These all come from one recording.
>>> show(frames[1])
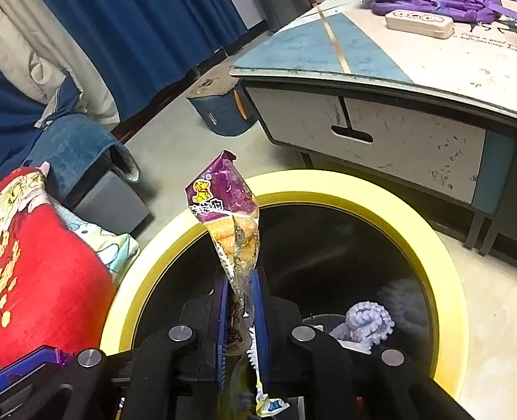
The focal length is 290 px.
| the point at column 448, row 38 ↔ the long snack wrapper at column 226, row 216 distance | 612 mm. |
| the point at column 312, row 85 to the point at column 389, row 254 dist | 455 mm. |
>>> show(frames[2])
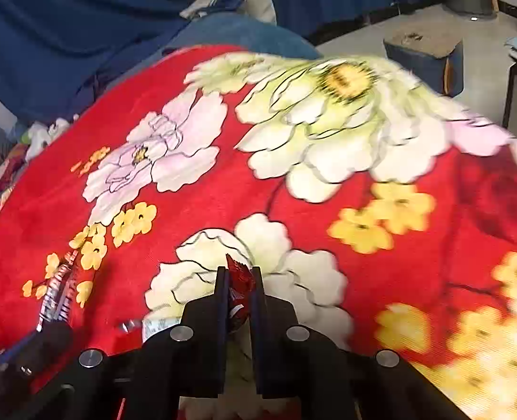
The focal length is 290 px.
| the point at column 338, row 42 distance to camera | 1520 mm. |
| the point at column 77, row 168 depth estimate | 313 mm. |
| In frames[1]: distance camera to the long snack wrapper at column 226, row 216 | 123 mm. |
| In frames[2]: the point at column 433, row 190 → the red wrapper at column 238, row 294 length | 103 mm. |
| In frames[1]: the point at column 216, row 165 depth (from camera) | 126 mm. |
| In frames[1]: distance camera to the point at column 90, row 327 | 199 mm. |
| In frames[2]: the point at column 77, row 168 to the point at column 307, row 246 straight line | 311 mm. |
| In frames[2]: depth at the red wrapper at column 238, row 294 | 123 mm. |
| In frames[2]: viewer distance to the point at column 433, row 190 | 121 mm. |
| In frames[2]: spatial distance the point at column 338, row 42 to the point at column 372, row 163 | 1753 mm. |
